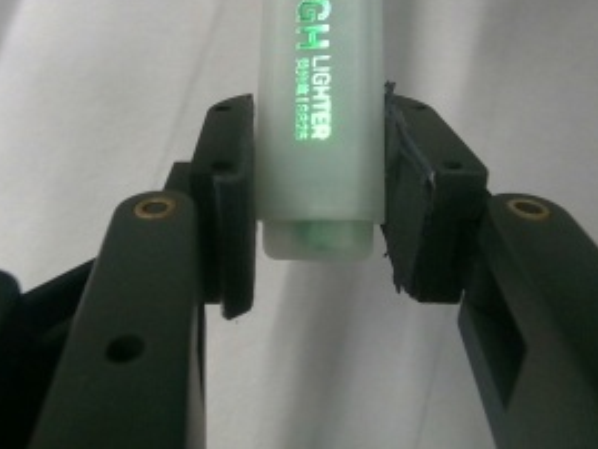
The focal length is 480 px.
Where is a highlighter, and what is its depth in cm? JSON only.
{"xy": [321, 83], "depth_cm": 8.3}
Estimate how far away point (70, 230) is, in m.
0.152
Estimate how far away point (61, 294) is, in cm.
7.1
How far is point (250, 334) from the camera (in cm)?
13.5
